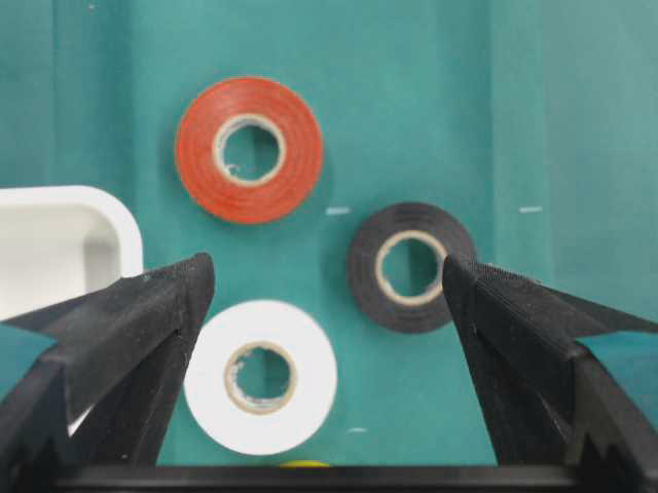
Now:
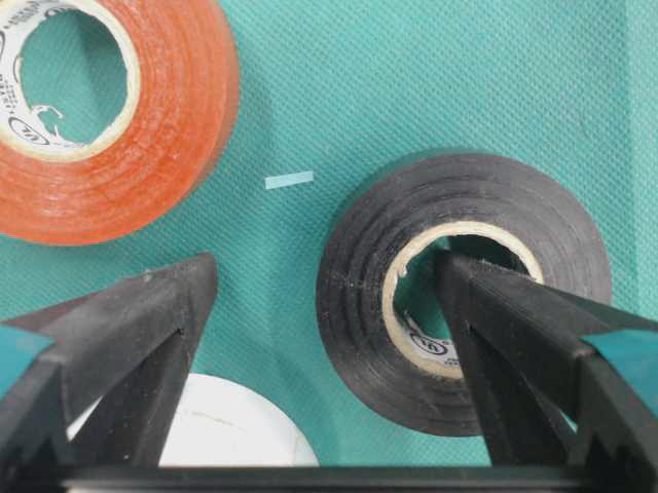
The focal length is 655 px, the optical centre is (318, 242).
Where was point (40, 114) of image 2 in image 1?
[230, 167]
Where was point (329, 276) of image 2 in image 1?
[354, 250]
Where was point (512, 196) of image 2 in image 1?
[436, 222]
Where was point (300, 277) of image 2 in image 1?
[337, 257]
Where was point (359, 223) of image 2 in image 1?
[370, 227]
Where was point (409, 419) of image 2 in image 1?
[384, 322]
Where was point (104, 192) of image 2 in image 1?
[260, 201]
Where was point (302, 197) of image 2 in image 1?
[343, 219]
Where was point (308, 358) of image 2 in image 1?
[336, 299]
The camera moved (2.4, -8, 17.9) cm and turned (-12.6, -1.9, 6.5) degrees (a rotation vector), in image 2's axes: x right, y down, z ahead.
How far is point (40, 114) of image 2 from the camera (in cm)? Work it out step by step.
Same point in image 1: (230, 167)
Lens distortion: small
Corrected for the turn = (230, 167) rotated by (12.6, 1.9, -6.5) degrees = (232, 26)
Shift in x = 232 - 40 = 192 px
Pixels from centre = 232 - 318 = -86 px
Depth = (focal length · move right - pixels from centre · move ahead) / shift = (655 · 2.4 - (-86) · 17.9) / 192 = (1572 - (-1539.4)) / 192 = 3111.4 / 192 = 16.2 cm
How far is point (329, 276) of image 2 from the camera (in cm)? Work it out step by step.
Same point in image 1: (354, 250)
Lens distortion: small
Corrected for the turn = (354, 250) rotated by (12.6, 1.9, -6.5) degrees = (369, 99)
Shift in y = 99 - 276 = -177 px
Pixels from centre = 99 - 242 = -143 px
Depth = (focal length · move down - pixels from centre · move ahead) / shift = (655 · (-8) - (-143) · 17.9) / (-177) = (-5240 - (-2559.7)) / (-177) = -2680.3 / (-177) = 15.1 cm
